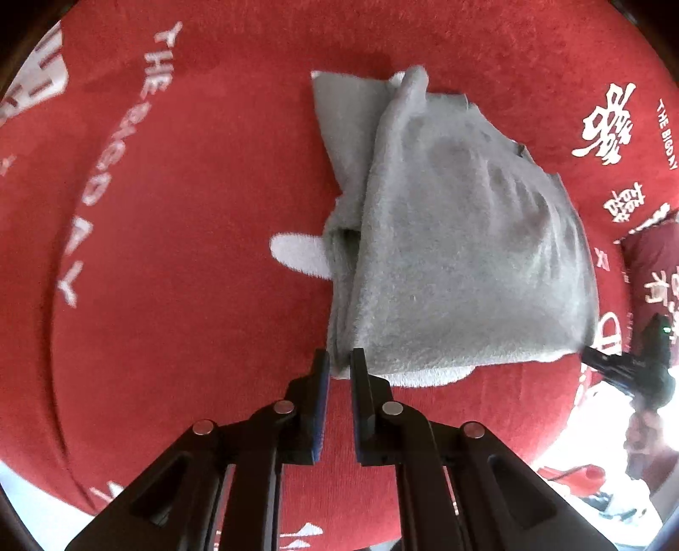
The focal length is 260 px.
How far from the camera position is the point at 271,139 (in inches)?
6.51

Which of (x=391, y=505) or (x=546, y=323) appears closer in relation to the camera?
(x=391, y=505)

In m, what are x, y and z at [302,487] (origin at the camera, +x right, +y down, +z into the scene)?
(-0.024, 0.127, 0.131)

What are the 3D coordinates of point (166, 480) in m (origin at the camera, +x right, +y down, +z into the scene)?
(-0.047, 0.052, 0.044)

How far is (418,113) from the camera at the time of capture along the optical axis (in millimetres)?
210

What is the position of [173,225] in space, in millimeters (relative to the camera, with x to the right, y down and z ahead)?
(-104, -39, 136)

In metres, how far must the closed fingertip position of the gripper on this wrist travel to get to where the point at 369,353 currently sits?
0.027

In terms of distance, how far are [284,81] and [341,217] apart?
0.491ft

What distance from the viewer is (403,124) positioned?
195mm

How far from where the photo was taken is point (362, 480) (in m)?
0.142

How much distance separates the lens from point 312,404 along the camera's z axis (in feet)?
0.268

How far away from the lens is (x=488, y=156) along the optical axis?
232 millimetres

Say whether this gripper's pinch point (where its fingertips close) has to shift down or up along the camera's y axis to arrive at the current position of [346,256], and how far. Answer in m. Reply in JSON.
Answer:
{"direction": "up", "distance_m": 0.055}

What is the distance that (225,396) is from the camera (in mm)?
128

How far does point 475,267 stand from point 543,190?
218mm

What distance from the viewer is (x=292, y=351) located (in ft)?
0.489

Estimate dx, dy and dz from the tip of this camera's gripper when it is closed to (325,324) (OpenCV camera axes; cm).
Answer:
(-0.9, -1.2, 3.1)

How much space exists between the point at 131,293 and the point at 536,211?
37.3cm

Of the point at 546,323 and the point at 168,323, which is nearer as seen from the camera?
the point at 168,323

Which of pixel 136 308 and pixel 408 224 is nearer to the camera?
pixel 136 308

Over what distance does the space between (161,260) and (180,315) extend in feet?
0.119

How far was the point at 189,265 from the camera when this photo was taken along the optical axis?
13.6 cm

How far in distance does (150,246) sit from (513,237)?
11.46 inches

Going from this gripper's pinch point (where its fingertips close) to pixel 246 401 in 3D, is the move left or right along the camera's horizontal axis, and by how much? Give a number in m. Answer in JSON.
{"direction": "left", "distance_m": 0.053}

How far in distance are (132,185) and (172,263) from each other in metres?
0.076
